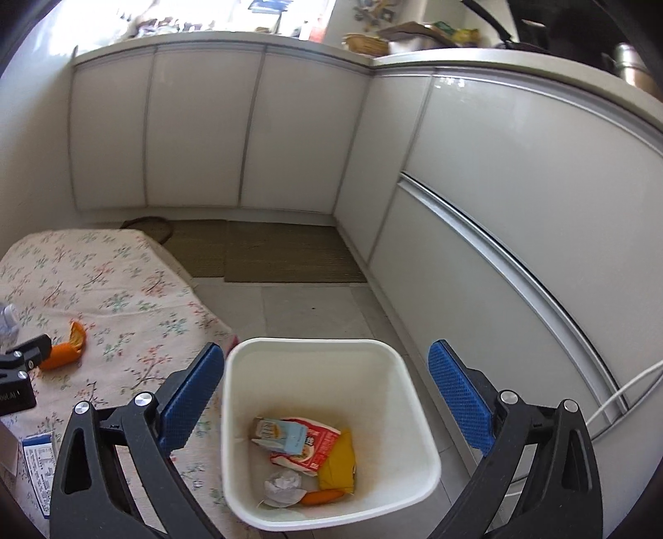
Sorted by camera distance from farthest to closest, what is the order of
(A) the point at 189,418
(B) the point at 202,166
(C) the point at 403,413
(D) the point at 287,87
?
(B) the point at 202,166, (D) the point at 287,87, (C) the point at 403,413, (A) the point at 189,418

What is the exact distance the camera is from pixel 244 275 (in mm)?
780

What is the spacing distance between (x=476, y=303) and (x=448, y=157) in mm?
310

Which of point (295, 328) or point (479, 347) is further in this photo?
point (295, 328)

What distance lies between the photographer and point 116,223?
81.4cm

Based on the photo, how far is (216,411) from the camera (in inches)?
9.06

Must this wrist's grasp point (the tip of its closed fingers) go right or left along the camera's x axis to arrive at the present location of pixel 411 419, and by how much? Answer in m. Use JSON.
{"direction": "right", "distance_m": 0.102}

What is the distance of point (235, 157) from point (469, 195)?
0.785 m

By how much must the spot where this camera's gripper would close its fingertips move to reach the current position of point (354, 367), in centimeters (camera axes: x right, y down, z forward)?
(3.8, 9.5, 21.5)

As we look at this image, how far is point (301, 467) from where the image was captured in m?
0.324

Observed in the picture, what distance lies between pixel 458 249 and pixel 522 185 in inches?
7.46

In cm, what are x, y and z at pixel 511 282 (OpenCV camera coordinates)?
(30.2, 1.3, 33.9)

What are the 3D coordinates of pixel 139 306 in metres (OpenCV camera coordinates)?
(-0.260, 0.045, 0.283)

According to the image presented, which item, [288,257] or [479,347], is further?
[288,257]

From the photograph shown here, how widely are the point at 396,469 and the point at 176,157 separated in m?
1.065

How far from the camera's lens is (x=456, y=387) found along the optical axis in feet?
0.257

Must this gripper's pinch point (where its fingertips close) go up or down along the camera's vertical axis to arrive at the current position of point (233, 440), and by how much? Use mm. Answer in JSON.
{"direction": "down", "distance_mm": 126}

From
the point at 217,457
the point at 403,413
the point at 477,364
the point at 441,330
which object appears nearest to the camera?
the point at 217,457

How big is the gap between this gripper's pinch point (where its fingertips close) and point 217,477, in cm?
18.3

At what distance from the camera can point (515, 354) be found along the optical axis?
1.055 ft

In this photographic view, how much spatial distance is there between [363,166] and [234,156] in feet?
1.544

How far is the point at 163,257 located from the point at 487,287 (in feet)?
2.176

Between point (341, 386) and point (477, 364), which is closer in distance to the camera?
point (341, 386)

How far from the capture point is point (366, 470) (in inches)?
12.87

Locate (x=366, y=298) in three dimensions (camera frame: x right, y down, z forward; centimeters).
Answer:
(12.9, 8.0, 83.1)

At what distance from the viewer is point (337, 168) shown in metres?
0.969

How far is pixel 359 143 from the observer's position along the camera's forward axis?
0.855m
